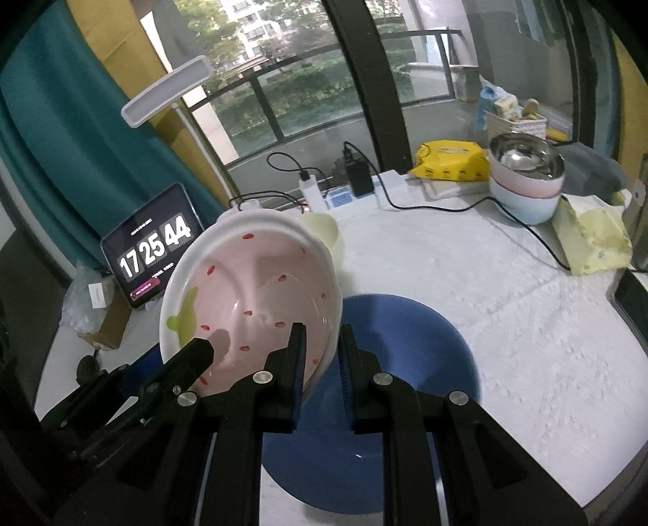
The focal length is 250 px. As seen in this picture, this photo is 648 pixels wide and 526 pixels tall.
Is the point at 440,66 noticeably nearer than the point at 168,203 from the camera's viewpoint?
No

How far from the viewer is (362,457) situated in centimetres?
16.6

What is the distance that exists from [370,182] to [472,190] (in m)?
0.18

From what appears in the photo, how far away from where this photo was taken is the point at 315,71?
1393 mm

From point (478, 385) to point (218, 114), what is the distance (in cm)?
213.5

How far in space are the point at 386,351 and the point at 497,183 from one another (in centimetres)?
25.8

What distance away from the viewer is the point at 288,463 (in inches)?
5.71

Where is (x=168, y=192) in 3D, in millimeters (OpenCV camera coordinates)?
(-300, -142, 414)

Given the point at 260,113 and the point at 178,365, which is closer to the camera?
the point at 178,365

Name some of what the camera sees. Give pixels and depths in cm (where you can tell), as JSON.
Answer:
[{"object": "blue bowl", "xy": [405, 364], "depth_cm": 18.6}, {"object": "power strip", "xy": [348, 196], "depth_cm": 42.3}, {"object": "white table", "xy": [547, 324]}, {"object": "yellow packet", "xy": [450, 158], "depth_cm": 34.2}]

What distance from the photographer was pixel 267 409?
67 mm

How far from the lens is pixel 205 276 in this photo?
157mm

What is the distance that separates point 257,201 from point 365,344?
1.088ft

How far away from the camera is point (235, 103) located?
1.53 m

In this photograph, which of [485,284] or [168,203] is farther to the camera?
[168,203]

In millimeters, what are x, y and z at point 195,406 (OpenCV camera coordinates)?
(-39, 44, 61)

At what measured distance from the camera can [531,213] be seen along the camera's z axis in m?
0.23

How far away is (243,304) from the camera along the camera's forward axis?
0.567ft
